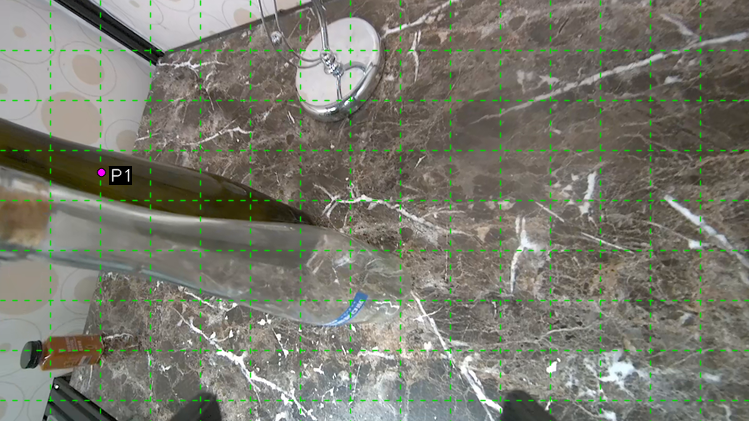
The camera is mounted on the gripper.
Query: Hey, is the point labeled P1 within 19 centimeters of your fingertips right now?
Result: No.
